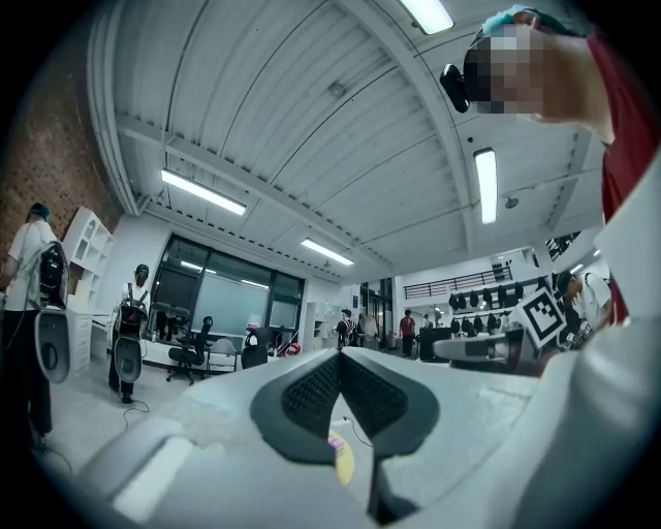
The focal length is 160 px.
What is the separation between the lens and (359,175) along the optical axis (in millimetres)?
1624

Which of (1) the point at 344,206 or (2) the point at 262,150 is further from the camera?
(1) the point at 344,206

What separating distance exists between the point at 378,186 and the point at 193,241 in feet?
12.339

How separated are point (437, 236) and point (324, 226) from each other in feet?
6.707

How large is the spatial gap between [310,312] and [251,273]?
5.821 feet

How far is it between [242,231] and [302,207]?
5.355 feet

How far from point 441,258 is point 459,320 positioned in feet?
4.876

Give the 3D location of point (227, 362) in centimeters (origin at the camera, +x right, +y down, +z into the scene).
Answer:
(-183.4, 159.9, 211.3)

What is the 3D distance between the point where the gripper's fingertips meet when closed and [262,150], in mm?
1986

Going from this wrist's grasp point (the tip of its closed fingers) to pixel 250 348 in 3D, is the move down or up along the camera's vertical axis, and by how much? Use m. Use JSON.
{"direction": "down", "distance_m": 0.561}

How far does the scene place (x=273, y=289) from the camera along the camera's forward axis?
383.0 centimetres

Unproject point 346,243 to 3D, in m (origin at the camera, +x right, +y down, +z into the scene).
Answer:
(0.207, -0.454, 2.708)

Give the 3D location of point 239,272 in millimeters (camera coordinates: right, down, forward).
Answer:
(-2269, 77, 3341)

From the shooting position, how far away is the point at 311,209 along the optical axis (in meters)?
2.228

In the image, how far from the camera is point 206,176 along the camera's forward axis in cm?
156.2

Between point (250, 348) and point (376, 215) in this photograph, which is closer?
point (250, 348)

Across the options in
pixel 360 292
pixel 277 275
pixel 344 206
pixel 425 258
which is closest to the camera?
pixel 344 206

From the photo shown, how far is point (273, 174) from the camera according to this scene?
1650 millimetres

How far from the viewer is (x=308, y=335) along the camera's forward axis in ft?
11.884

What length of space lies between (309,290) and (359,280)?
1475mm

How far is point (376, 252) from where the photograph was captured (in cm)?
332.7

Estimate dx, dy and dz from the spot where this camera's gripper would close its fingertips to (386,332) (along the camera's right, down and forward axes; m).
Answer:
(1.957, 2.341, 5.367)

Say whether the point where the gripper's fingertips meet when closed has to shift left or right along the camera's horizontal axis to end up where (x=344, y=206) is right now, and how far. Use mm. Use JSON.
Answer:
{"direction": "right", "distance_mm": 130}

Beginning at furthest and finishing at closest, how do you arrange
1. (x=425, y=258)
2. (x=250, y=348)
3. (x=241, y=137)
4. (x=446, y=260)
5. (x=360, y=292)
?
1. (x=360, y=292)
2. (x=425, y=258)
3. (x=446, y=260)
4. (x=241, y=137)
5. (x=250, y=348)

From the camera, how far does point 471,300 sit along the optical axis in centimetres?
200.1

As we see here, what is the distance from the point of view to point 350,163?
149.6cm

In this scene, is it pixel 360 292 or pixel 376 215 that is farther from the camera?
pixel 360 292
